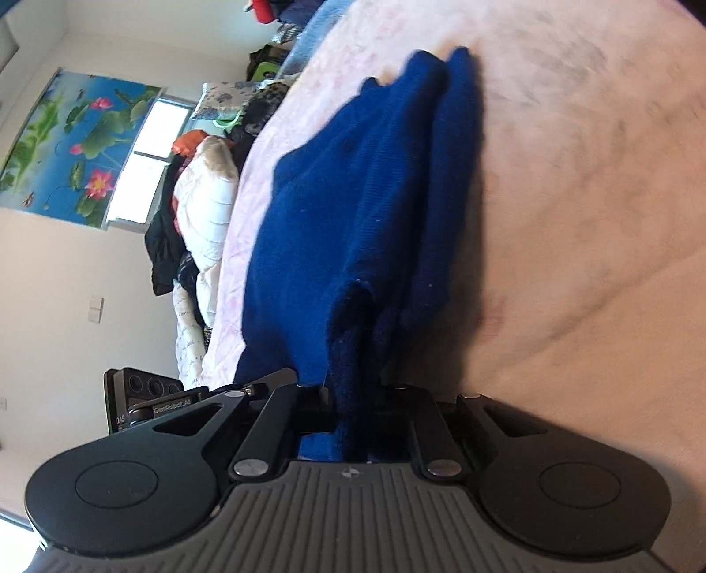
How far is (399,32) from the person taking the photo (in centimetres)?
21.4

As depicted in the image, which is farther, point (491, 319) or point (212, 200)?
point (212, 200)

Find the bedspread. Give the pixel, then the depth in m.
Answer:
(574, 221), 0.088 m

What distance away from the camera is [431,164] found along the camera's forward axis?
0.388ft

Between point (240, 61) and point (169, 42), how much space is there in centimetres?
68.5

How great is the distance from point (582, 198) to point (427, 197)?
0.191 ft

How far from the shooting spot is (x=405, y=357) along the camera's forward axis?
150 millimetres

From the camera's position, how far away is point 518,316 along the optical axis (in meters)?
0.104

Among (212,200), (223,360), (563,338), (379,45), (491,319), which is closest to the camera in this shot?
(563,338)

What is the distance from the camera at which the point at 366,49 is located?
0.266 meters

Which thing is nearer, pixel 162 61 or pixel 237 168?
pixel 237 168

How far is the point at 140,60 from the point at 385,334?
3038mm

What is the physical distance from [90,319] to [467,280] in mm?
2301

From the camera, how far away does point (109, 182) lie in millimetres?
1707

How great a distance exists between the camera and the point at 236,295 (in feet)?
1.666

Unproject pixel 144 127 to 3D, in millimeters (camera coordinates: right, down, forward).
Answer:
(-1506, -1237, 1831)

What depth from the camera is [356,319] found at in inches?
4.11

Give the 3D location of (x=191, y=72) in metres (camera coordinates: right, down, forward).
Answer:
(-1.279, -1.807, 1.968)
